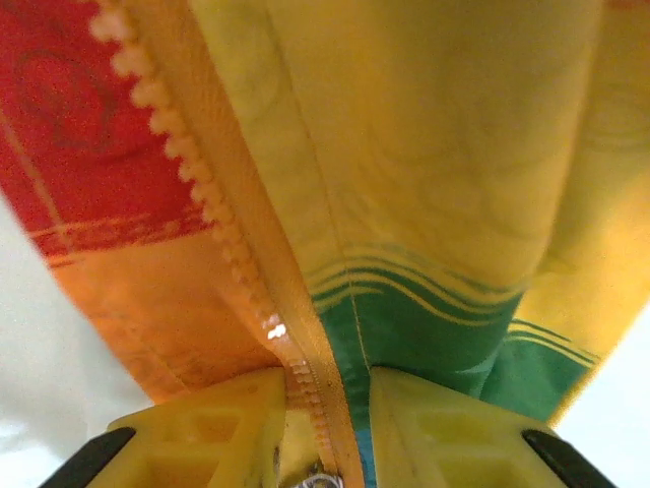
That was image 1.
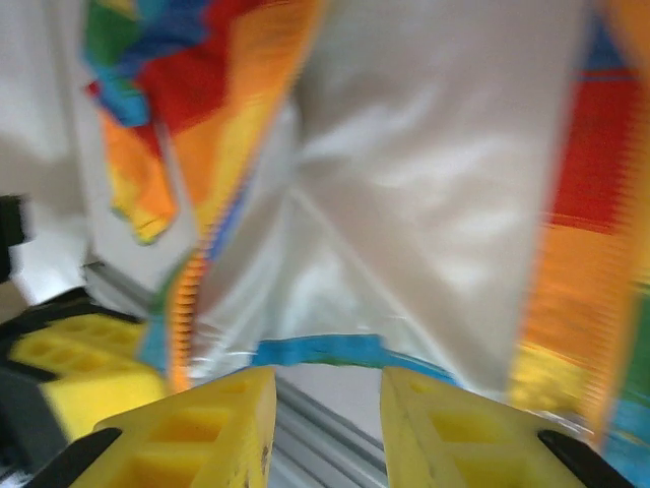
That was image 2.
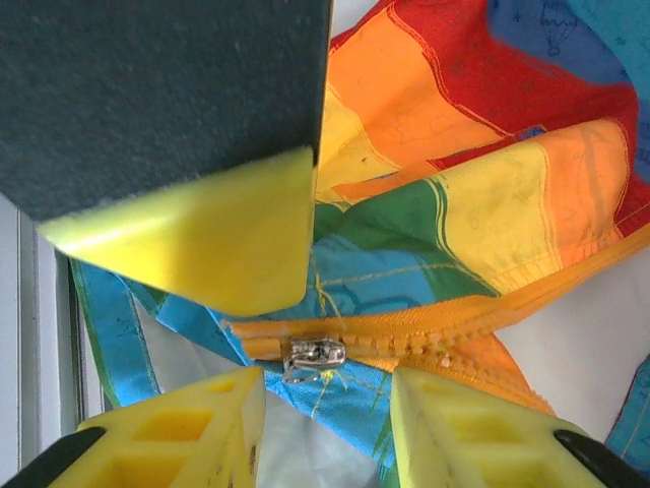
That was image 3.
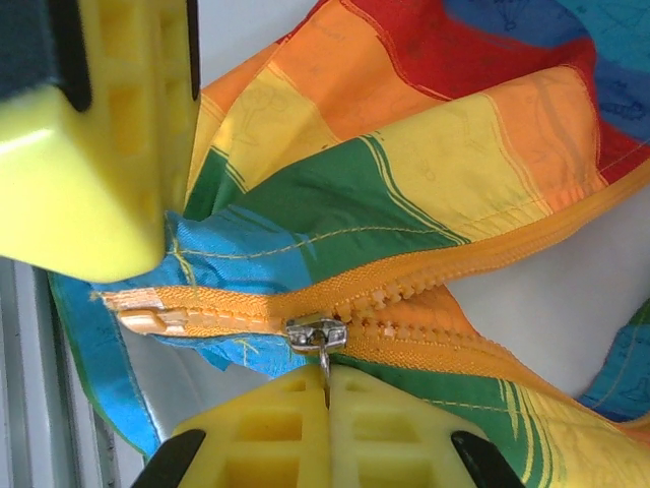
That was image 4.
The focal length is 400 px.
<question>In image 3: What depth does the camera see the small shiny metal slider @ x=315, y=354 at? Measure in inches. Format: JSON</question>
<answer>{"answer_in": 3.9}</answer>
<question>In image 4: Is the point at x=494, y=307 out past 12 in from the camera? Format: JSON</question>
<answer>{"answer": false}</answer>
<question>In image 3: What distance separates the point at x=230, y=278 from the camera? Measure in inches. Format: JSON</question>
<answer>{"answer_in": 2.7}</answer>
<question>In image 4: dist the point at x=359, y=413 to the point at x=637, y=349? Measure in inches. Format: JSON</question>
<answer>{"answer_in": 7.6}</answer>
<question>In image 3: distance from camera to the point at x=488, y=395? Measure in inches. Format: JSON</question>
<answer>{"answer_in": 3.0}</answer>
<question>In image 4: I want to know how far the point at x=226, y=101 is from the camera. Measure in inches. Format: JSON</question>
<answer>{"answer_in": 9.2}</answer>
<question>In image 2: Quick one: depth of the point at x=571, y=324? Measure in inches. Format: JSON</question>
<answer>{"answer_in": 6.8}</answer>
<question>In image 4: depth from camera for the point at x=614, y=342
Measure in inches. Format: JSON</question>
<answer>{"answer_in": 7.9}</answer>
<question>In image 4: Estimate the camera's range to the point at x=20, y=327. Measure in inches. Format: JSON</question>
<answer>{"answer_in": 7.9}</answer>
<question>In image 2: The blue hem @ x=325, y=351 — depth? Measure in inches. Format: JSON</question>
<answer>{"answer_in": 11.6}</answer>
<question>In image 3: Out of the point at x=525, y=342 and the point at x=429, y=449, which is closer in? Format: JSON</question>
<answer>{"answer": "point at x=429, y=449"}</answer>
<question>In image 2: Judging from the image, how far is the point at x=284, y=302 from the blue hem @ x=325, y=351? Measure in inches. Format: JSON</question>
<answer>{"answer_in": 2.0}</answer>
